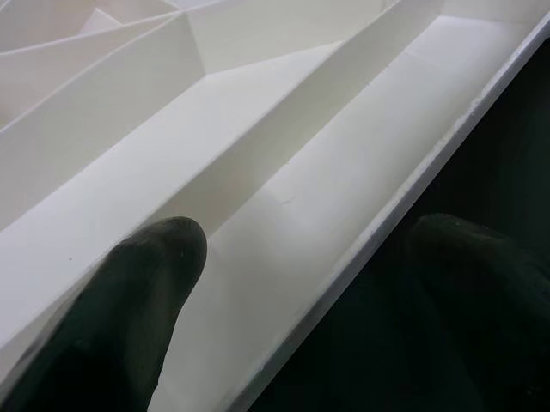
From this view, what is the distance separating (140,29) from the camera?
0.19 metres

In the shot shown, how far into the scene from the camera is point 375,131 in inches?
6.37

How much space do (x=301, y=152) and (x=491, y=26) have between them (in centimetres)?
13.2

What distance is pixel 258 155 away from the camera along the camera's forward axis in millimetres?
146

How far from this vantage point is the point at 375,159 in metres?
0.15

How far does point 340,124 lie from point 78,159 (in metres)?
0.14

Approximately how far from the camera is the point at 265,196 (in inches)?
5.99

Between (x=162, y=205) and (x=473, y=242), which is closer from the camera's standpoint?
(x=473, y=242)

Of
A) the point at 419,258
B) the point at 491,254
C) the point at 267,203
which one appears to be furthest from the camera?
the point at 267,203

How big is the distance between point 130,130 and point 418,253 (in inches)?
6.61

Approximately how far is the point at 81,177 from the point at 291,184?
113 millimetres

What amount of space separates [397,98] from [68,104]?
160 millimetres

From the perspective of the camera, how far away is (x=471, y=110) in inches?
4.66

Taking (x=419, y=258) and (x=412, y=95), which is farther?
(x=412, y=95)

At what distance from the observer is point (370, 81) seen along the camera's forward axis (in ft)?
0.60

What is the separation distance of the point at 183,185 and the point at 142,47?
0.337 ft

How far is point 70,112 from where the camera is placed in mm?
169

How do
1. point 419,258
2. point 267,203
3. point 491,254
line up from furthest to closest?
point 267,203 > point 419,258 > point 491,254

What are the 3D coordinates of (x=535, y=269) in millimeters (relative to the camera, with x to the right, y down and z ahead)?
(49, 12, 66)

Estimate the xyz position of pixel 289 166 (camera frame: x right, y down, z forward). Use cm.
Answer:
(0.5, -1.7, 16.0)

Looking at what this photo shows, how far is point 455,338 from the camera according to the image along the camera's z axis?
85 millimetres

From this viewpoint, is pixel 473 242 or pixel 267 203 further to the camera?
pixel 267 203

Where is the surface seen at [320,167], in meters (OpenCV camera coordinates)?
(0.019, -0.017, 0.157)
